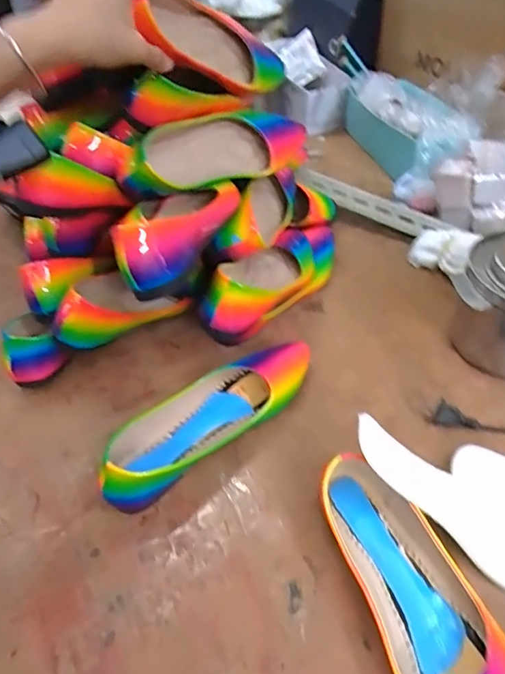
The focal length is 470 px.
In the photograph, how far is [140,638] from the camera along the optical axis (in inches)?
14.81

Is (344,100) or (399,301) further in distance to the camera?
(344,100)

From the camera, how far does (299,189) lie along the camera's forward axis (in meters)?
0.692

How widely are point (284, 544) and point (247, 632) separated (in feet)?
0.237

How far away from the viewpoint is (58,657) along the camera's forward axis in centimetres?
36.9

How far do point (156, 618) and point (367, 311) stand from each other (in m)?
0.407

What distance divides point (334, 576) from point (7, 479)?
1.088 feet

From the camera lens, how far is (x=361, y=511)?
16.18 inches

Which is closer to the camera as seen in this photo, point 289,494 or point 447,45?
point 289,494

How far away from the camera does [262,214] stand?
0.625 metres

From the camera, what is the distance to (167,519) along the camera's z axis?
440 mm

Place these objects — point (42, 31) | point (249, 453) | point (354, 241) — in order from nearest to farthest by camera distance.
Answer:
point (42, 31)
point (249, 453)
point (354, 241)

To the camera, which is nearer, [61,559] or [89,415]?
[61,559]

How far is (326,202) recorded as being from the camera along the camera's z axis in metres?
0.700

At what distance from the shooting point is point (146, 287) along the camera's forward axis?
40.8cm

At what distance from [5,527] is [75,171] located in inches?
13.60

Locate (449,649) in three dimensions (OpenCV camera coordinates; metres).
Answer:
(0.146, 0.229, 0.345)

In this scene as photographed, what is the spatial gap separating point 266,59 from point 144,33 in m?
0.178

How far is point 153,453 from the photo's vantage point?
475 millimetres

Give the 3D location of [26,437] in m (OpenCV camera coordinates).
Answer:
(-0.238, 0.106, 0.518)

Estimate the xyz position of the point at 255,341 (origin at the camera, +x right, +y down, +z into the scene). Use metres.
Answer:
(0.006, 0.004, 0.583)

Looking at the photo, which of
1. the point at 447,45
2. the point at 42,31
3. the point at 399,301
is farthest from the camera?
the point at 447,45

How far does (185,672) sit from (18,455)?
0.900 feet
